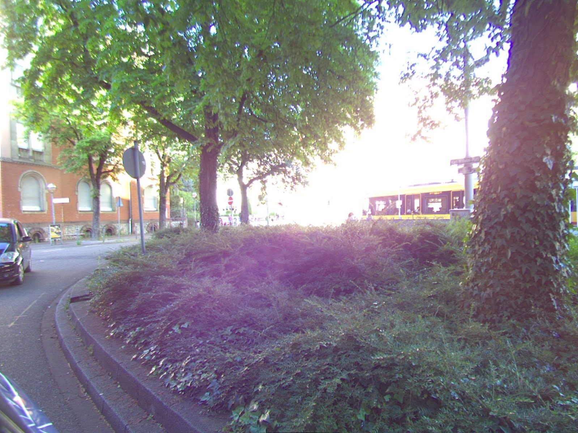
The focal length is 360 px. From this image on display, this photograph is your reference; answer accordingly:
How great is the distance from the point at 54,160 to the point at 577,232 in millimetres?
30617

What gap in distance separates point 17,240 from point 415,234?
954cm

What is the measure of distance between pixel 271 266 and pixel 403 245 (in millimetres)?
2363

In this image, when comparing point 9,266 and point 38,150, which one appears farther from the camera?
point 38,150

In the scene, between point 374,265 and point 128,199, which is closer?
point 374,265

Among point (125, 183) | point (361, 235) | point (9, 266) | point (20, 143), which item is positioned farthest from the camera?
point (125, 183)

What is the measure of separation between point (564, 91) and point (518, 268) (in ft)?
4.96

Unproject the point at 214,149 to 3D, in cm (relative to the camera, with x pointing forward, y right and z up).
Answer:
(1377, -283, 248)

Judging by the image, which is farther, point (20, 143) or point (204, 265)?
point (20, 143)

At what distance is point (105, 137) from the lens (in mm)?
26627

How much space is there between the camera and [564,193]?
9.68ft

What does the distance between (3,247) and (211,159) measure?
273 inches

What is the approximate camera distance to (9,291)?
8.28 meters

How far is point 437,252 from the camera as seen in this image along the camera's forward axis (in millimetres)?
6099

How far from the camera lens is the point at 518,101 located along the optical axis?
309 centimetres

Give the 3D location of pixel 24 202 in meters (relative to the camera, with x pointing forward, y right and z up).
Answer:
(24.42, -17.41, 0.88)

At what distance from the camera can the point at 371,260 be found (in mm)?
5135

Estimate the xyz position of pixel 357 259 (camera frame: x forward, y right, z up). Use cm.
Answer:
(513, 99, -61)

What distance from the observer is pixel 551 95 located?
294 centimetres

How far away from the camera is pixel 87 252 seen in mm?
17803

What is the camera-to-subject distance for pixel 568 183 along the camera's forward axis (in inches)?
117

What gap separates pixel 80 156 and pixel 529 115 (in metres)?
27.1

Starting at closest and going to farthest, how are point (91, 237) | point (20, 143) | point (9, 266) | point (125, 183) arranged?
point (9, 266)
point (20, 143)
point (91, 237)
point (125, 183)
